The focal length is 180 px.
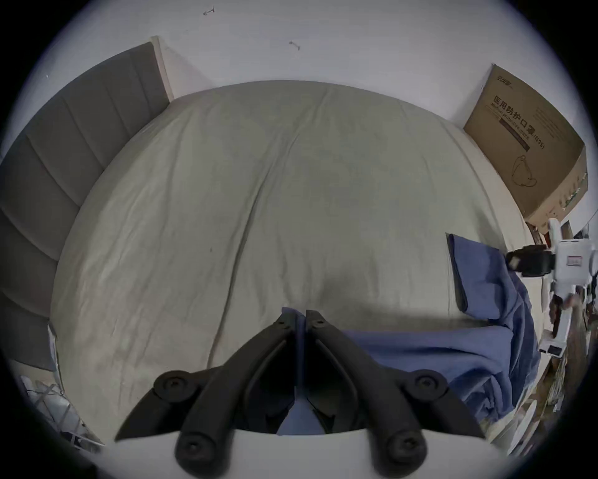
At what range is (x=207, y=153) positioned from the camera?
259 mm

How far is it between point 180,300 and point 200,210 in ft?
0.367

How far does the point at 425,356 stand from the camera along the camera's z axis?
13.2cm

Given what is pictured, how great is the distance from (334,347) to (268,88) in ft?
2.238

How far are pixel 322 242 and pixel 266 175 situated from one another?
4.88 inches

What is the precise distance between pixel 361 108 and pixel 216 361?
59.6 cm

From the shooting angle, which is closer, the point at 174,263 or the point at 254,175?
the point at 174,263

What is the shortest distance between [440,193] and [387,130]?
0.203 m

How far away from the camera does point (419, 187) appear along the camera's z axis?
0.789 ft

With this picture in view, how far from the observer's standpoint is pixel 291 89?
438 mm

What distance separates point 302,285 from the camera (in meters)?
0.166

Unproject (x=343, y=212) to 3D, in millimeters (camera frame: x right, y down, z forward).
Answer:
(53, -34, 207)

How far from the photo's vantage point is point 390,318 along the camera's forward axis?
0.497 ft

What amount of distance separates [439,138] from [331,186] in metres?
0.468

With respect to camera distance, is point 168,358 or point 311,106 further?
point 311,106

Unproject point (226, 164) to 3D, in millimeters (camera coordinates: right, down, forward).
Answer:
(-113, -116, 243)

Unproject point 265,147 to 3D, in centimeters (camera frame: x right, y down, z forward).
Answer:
(-5.5, -15.2, 26.4)

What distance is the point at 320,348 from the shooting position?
73 mm

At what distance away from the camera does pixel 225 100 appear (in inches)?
15.83

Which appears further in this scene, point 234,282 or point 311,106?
point 311,106

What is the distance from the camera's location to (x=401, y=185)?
23.8cm

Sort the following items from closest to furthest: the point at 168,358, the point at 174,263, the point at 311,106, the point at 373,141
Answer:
1. the point at 168,358
2. the point at 174,263
3. the point at 373,141
4. the point at 311,106

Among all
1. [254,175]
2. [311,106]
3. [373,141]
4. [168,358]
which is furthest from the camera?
[311,106]
